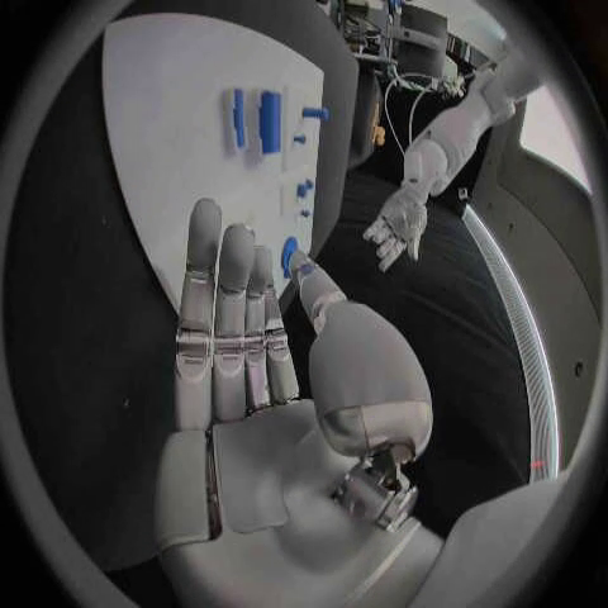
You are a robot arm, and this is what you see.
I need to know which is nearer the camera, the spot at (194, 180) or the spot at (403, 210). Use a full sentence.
From the camera's viewpoint, the closer of the spot at (194, 180) and the spot at (403, 210) is the spot at (194, 180).
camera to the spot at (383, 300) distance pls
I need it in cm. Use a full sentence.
The scene depth at the spot at (383, 300) is 99.4 centimetres.
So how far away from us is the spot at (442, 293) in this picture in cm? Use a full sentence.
The spot at (442, 293) has a depth from the camera of 105.0 centimetres.
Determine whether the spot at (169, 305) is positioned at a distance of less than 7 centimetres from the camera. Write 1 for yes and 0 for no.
0
